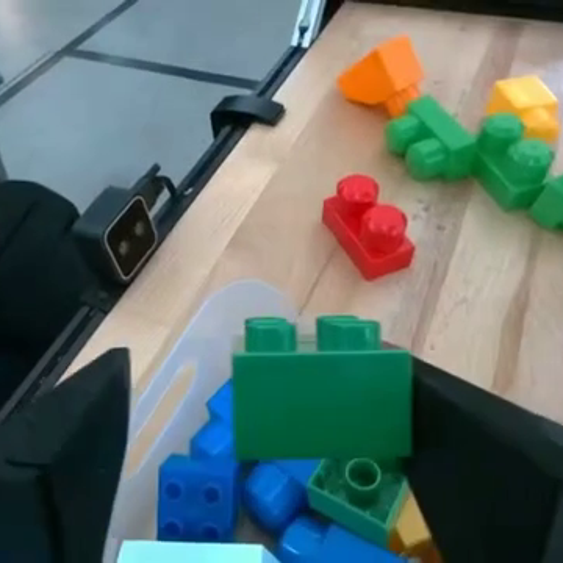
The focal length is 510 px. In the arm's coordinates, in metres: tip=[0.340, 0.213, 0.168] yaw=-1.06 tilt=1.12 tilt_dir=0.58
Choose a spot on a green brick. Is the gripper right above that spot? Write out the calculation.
Green brick: pixel (321, 399)
Going straight down, the gripper lands at: (262, 370)
Offset right in the picture ≈ 0.010 m
Offset up in the picture ≈ -0.015 m
Picture right, in the arm's axes = (cos(yaw), sin(yaw)) = (cos(-1.06), sin(-1.06)) = (0.489, -0.872)
Picture up, in the arm's axes = (-sin(yaw), cos(yaw)) = (0.872, 0.489)
Move = offset right * picture right + offset up * picture up = 0.010 * (0.489, -0.872) + (-0.015) * (0.872, 0.489) = (-0.008, -0.016) m
Goal = tip + move = (0.340, 0.213) + (-0.008, -0.016) = (0.332, 0.197) m
Distance to move = sqrt((-0.008)^2 + (-0.016)^2) = 0.018 m
Lined up (within 0.02 m)? 0.018 < 0.02, so yes
